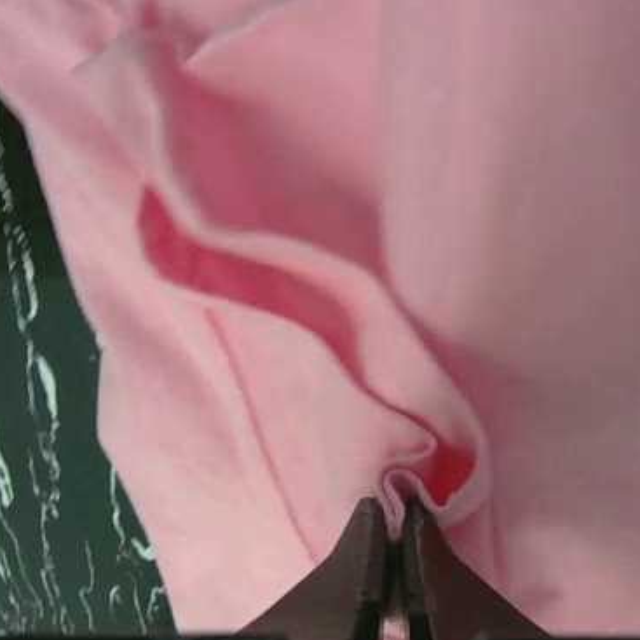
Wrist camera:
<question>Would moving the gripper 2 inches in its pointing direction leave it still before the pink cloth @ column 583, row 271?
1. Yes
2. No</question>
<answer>2</answer>
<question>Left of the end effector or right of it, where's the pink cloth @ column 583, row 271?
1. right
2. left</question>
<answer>1</answer>
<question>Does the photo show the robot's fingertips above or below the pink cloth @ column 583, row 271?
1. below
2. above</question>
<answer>1</answer>
